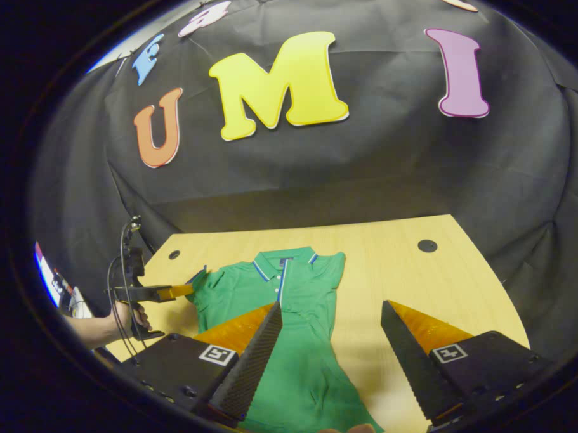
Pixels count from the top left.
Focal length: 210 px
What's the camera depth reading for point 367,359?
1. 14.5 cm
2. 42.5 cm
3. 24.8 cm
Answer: 3
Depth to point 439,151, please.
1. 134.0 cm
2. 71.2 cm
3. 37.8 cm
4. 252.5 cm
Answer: 3
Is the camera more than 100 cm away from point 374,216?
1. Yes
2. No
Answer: 2
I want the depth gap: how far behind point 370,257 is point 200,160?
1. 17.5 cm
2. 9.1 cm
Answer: 2
